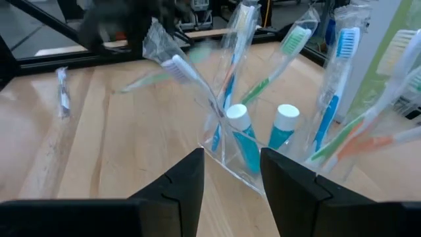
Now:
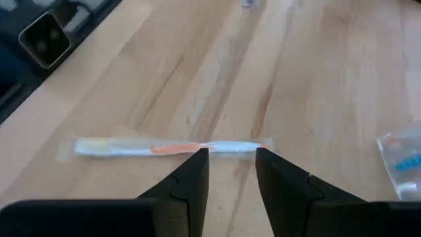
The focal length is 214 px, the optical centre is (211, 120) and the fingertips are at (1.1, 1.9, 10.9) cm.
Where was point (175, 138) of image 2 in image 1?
out of view
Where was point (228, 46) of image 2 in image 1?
[53, 152]
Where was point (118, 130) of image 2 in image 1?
out of view
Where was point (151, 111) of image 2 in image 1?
out of view
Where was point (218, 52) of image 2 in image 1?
[43, 161]
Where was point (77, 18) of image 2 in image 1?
out of view
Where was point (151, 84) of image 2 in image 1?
out of view
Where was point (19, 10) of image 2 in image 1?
out of view
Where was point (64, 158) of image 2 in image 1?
out of view
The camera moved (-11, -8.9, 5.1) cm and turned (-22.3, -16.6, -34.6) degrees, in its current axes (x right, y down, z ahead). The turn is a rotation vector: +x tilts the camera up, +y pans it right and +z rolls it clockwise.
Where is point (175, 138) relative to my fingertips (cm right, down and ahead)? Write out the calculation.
Same point in image 1: out of view, so can't triangulate
Depth by eye ~ 21.0 cm
Right of the camera = (x - centre x) * depth / focal length = (175 - 211) * 21.0 / 214 = -3.5 cm
Down from the camera = (y - centre y) * depth / focal length = (138 - 120) * 21.0 / 214 = 1.8 cm
Offset = (right, down, depth) - fingertips = (-3.5, 1.8, 21.0) - (1.1, 1.9, 10.9) = (-4.6, -0.1, 10.1) cm
Would closing now pinch that exact spot? no
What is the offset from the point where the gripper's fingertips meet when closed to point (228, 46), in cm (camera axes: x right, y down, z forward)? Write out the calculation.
Same point in image 1: (53, 152)
Lens distortion: small
With the camera's turn undone = (53, 152) rotated by (22.3, 16.6, 34.6) degrees = (154, 0)
Disparity in x = 154 - 228 = -74 px
Pixels from centre = 154 - 211 = -57 px
Depth = (focal length * move right - pixels from centre * move ahead) / disparity = (214 * (-11) - (-57) * 5.1) / (-74) = (-2354 - (-290.7)) / (-74) = -2063.3 / (-74) = 27.9 cm
Right of the camera = (x - centre x) * depth / focal length = (228 - 211) * 27.9 / 214 = 2.2 cm
Down from the camera = (y - centre y) * depth / focal length = (46 - 120) * 27.9 / 214 = -9.6 cm
Offset = (right, down, depth) - fingertips = (2.2, -9.6, 27.9) - (1.1, 1.9, 10.9) = (1.1, -11.5, 17.0) cm
Would closing now pinch that exact spot? no
